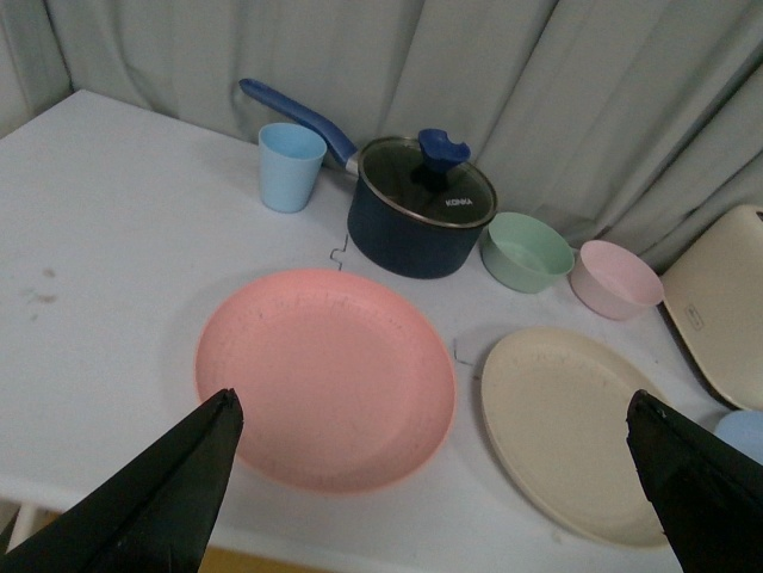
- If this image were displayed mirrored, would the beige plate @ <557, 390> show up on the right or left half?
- left
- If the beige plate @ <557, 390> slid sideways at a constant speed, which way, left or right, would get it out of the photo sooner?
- right
